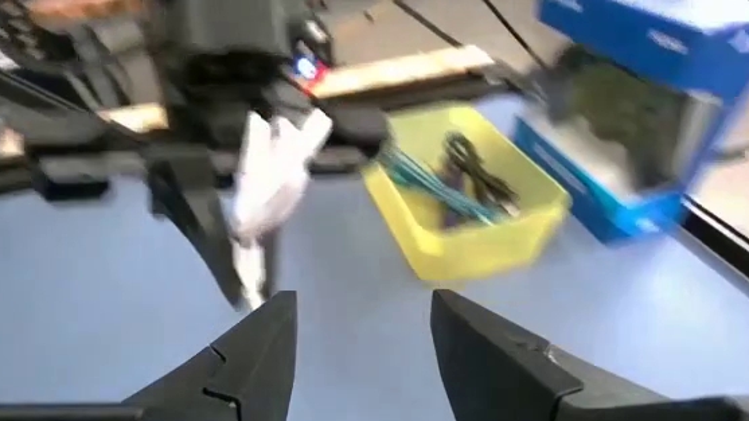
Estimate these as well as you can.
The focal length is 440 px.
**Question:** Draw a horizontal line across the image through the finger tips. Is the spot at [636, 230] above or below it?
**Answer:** Above.

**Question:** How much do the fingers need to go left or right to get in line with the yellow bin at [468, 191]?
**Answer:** Right by 12.2 centimeters.

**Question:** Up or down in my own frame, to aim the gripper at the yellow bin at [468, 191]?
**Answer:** Down.

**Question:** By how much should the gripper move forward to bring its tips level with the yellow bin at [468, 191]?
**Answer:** 32.1 centimeters.

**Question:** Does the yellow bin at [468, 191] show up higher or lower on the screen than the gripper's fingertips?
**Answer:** Higher.

